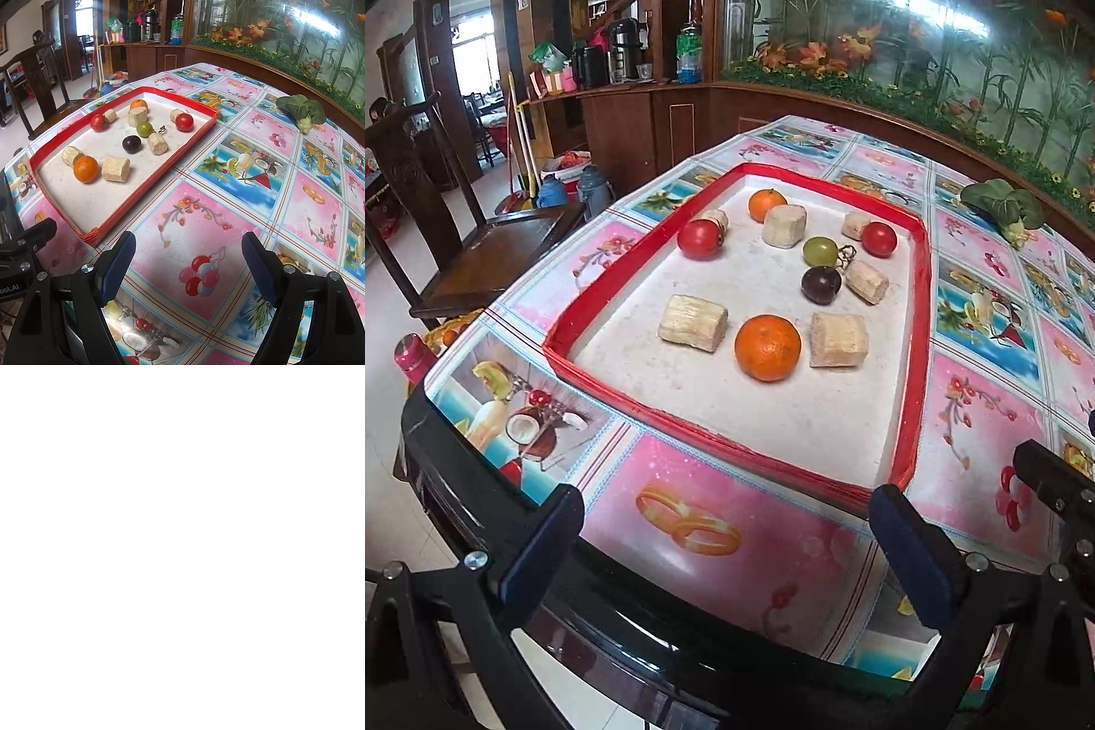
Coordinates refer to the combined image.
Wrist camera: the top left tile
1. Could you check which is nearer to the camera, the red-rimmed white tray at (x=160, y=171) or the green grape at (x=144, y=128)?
The red-rimmed white tray
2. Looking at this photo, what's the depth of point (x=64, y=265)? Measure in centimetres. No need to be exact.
14 centimetres
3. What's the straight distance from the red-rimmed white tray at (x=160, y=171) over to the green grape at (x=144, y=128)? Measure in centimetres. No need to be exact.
10 centimetres
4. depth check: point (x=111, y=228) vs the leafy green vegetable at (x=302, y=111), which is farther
The leafy green vegetable at (x=302, y=111)
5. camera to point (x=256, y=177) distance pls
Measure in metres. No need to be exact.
0.24 metres
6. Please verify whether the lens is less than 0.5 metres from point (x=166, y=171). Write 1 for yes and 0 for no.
1
